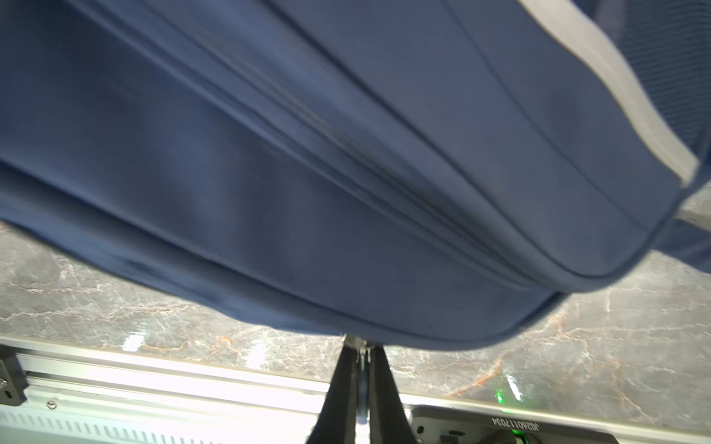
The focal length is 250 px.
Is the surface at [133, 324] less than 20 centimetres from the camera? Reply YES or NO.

NO

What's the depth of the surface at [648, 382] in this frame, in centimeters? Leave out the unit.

22

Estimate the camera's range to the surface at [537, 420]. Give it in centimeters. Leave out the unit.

24

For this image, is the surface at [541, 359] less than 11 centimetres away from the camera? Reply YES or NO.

NO

